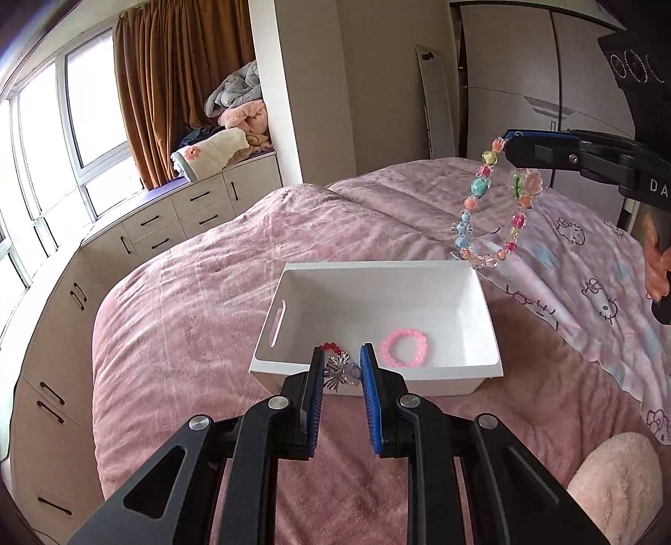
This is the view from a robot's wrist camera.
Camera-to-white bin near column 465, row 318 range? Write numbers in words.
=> Thirty-seven centimetres.
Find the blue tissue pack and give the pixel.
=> Blue tissue pack not visible.
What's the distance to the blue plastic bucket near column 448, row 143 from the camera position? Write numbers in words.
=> Not in view.
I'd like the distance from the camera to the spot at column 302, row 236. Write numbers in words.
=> Fifty-nine centimetres.
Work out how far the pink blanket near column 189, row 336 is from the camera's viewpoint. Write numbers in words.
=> Forty-two centimetres.
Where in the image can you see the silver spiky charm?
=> column 336, row 373
